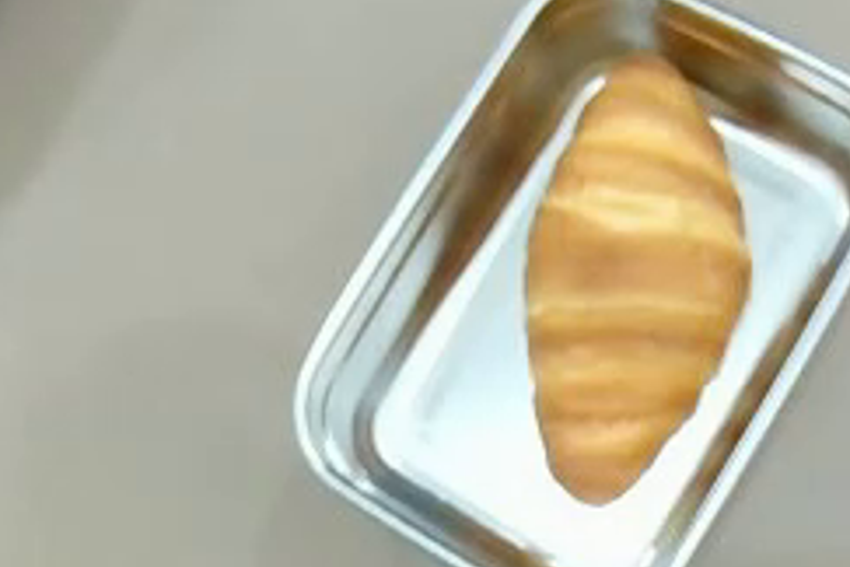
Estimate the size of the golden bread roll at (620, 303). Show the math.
Physical span ≈ 12.2 cm
Endpoints: (549, 467), (702, 117)
Apparent span = sqrt((702 - 549)^2 + (467 - 117)^2) = 382 px
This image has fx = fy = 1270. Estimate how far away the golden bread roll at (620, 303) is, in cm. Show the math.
Depth = focal length * physical span / apparent span = 1270 * 12.2 / 382 = 40.6 cm
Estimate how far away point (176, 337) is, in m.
0.451
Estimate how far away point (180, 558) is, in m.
0.442
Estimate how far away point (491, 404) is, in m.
0.424
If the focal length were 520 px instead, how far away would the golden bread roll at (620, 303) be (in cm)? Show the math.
Depth = focal length * physical span / apparent span = 520 * 12.2 / 382 = 16.6 cm
